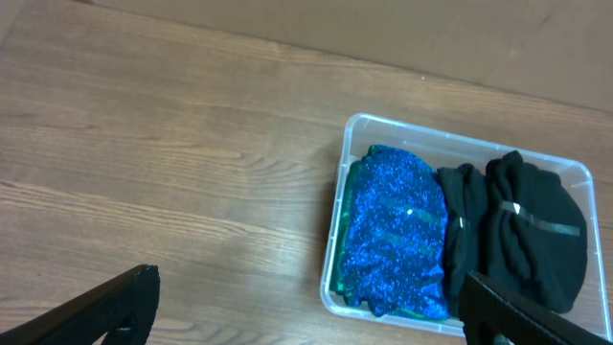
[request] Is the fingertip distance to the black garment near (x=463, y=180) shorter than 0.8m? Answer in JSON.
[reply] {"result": true}
